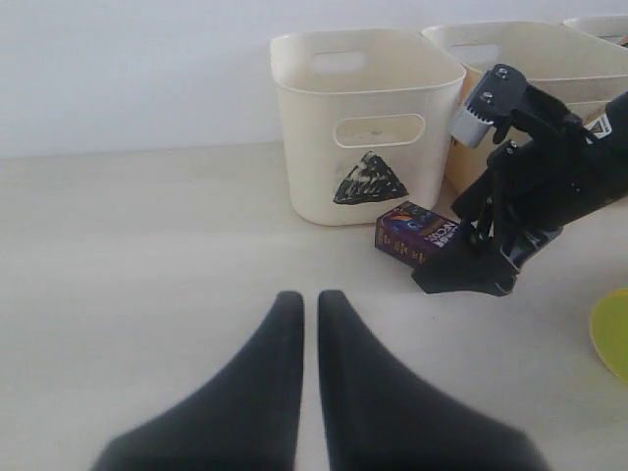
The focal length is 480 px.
**Question:** Please determine how far apart the tabletop located at (147, 275) and the triangle bin located at (314, 147) are. In cm, please. No need to be exact.
**Answer:** 19 centimeters.

**Question:** What depth would a depth sensor at the camera report for the spot at (345, 169) (cm)? No need to be exact.
**Answer:** 44 centimeters.

**Question:** Tell me the distance from the viewpoint to the tabletop located at (147, 275). In cm, please. No need to be exact.
**Answer:** 43 centimeters.

**Question:** Tell me whether the triangle bin located at (314, 147) is closer to the camera than the spot at (88, 38).
**Answer:** Yes.

**Question:** From the camera, how far is the spot at (326, 232) (cm)? No need to be exact.
**Answer:** 48 centimeters.

